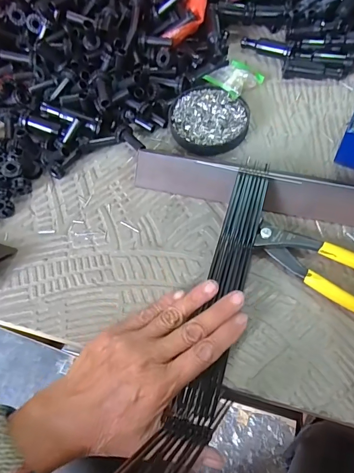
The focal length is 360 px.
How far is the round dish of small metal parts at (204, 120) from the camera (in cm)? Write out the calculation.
Endpoints: (169, 120), (249, 120)
Physical span ≈ 8.7 cm
Span in pixels = 249 - 169 = 80 px
Depth = focal length · physical span / span in pixels = 360 · 8.7 / 80 = 39.1 cm
